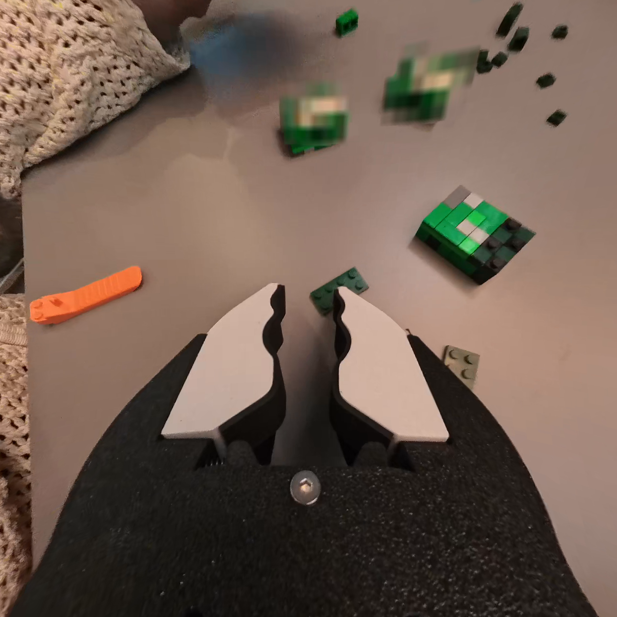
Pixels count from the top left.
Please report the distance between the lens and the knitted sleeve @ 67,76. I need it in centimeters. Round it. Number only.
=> 18
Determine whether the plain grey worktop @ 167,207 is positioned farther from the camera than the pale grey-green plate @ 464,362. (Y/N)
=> Y
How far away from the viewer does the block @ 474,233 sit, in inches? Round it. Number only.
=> 6
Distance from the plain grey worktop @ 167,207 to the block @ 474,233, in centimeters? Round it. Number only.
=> 21
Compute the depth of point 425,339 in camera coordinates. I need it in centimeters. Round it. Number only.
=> 15
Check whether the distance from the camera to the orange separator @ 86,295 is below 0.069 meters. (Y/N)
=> N
